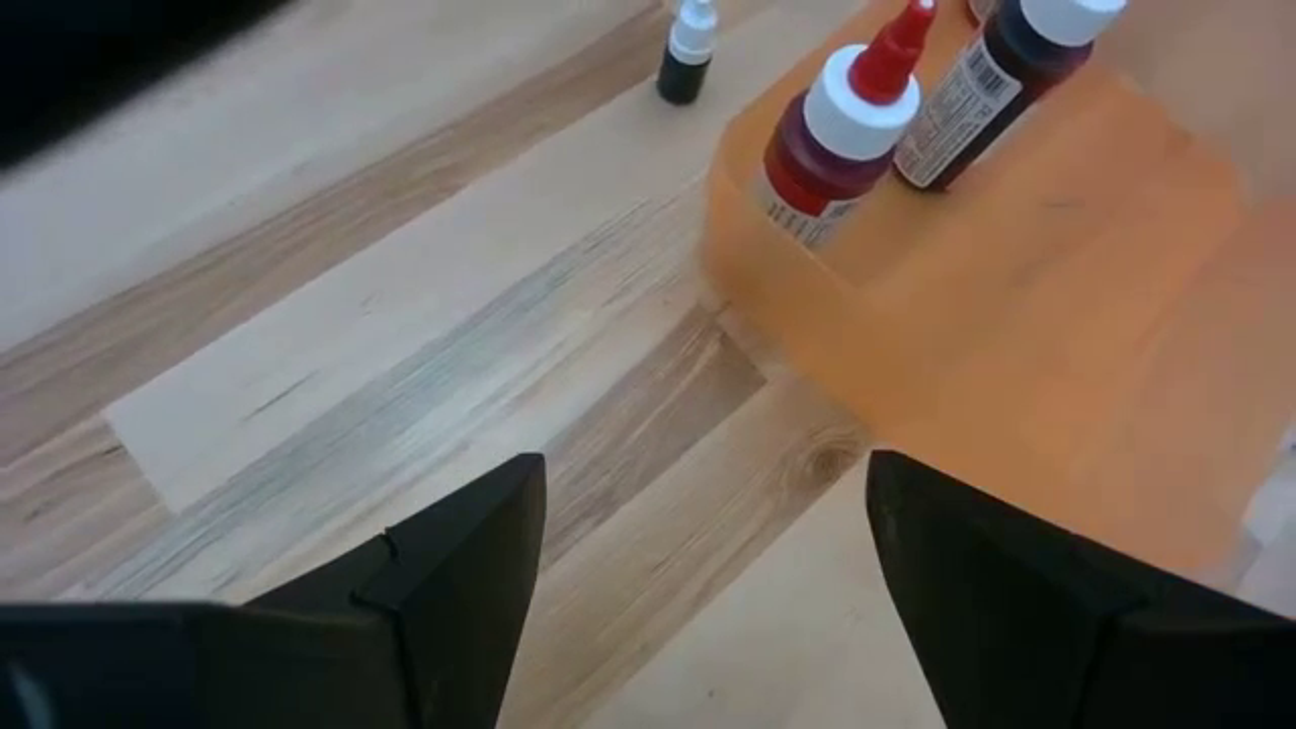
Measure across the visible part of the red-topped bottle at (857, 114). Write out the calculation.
Actual size ≈ 2.8 cm
Edges: (816, 78), (894, 146)
Size in pixels = √((894 − 816)² + (146 − 78)²) = 103 px
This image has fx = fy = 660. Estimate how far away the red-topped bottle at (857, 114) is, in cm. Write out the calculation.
Distance from the camera = focal length × actual size / size in pixels = 660 × 2.8 / 103 = 17.9 cm
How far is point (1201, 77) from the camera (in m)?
0.337
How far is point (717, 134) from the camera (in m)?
0.279
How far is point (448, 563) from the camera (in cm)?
6.9
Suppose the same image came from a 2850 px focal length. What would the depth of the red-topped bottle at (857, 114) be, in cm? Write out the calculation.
Distance from the camera = focal length × actual size / size in pixels = 2850 × 2.8 / 103 = 77.5 cm
